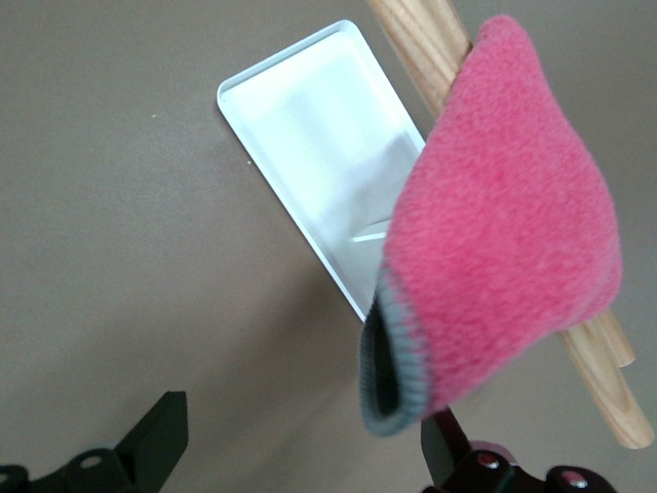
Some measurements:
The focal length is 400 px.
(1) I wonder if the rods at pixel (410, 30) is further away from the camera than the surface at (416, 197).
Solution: yes
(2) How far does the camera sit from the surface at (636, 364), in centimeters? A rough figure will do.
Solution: 35 centimeters
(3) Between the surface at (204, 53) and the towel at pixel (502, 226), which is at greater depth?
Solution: the surface at (204, 53)
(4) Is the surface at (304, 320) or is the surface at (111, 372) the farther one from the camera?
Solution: the surface at (304, 320)
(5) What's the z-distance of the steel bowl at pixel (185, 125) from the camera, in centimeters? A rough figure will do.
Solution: steel bowl not found
